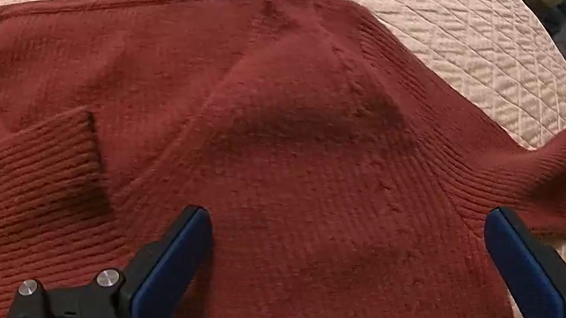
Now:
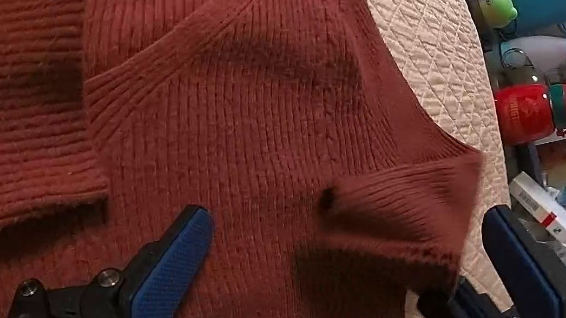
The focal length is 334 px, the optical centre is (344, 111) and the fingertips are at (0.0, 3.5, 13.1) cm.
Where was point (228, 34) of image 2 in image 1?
[238, 119]
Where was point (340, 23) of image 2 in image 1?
[360, 67]
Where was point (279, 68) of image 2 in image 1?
[305, 135]
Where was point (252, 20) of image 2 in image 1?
[260, 97]
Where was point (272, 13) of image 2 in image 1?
[281, 83]
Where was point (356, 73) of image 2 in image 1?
[395, 112]
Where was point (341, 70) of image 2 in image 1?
[376, 115]
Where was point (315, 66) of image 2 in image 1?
[344, 120]
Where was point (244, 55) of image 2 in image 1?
[263, 133]
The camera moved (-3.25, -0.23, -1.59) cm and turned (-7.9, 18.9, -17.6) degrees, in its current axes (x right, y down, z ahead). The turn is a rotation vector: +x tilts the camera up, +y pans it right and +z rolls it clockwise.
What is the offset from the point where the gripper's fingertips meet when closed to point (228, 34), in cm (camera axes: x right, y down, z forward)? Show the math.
Same point in image 1: (238, 119)
Lens distortion: small
Without the rotation = (238, 119) rotated by (7.9, -18.9, 17.6) degrees = (107, 12)
Parallax in x = 107 - 228 = -121 px
Pixels from centre = 107 - 344 = -237 px
Depth = (focal length * move right - pixels from centre * move ahead) / parallax = (334 * (-3.25) - (-237) * (-1.59)) / (-121) = (-1085.5 - 376.83) / (-121) = -1462.33 / (-121) = 12.1 cm
Right of the camera ~ -4.5 cm
Down from the camera ~ -2.9 cm
Offset = (right, down, depth) - fingertips = (-4.5, -2.9, 12.1) - (0.0, 3.5, 13.1) = (-4.5, -6.4, -1.0) cm
Would closing now pinch that exact spot? no
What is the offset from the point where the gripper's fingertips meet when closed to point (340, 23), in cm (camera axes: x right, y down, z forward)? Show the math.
Same point in image 1: (360, 67)
Lens distortion: small
Without the rotation = (360, 67) rotated by (7.9, -18.9, 17.6) degrees = (269, 7)
Parallax in x = 269 - 340 = -71 px
Pixels from centre = 269 - 344 = -75 px
Depth = (focal length * move right - pixels from centre * move ahead) / parallax = (334 * (-3.25) - (-75) * (-1.59)) / (-71) = (-1085.5 - 119.25) / (-71) = -1204.75 / (-71) = 17.0 cm
Right of the camera = (x - centre x) * depth / focal length = (340 - 344) * 17.0 / 334 = -0.2 cm
Down from the camera = (y - centre y) * depth / focal length = (23 - 111) * 17.0 / 334 = -4.5 cm
Offset = (right, down, depth) - fingertips = (-0.2, -4.5, 17.0) - (0.0, 3.5, 13.1) = (-0.2, -8.0, 3.9) cm
Would closing now pinch that exact spot? no
